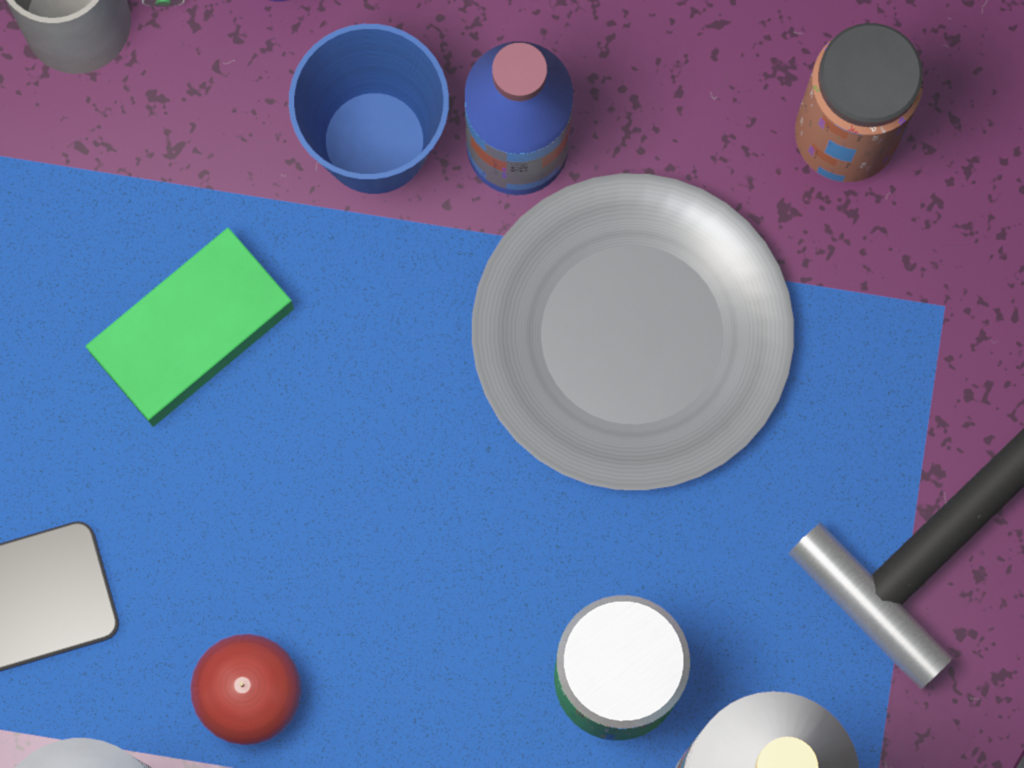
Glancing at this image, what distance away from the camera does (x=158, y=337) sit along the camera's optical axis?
2052 millimetres

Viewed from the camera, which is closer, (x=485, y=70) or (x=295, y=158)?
(x=485, y=70)

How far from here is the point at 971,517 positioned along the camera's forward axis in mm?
2040

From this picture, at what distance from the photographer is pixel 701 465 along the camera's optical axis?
6.737ft

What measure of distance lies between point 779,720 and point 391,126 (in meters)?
0.502

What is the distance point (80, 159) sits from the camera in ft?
6.889

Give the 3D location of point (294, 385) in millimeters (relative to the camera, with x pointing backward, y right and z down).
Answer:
(-2077, -129, 1)

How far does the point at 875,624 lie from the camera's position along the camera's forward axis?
2.030m

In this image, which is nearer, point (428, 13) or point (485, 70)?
point (485, 70)

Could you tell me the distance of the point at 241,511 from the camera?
2.064 m

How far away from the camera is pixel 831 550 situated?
2035 mm

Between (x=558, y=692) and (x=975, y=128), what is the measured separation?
428 mm

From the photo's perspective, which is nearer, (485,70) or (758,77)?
(485,70)

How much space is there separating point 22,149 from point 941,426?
574mm

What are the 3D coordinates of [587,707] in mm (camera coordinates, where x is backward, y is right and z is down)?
(-1935, 42, 179)

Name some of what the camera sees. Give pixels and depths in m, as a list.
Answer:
- box [190,327]: 2.053 m
- jar [859,102]: 1.959 m

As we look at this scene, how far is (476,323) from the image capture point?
6.780 ft

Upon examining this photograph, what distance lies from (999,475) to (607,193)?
28.5 centimetres
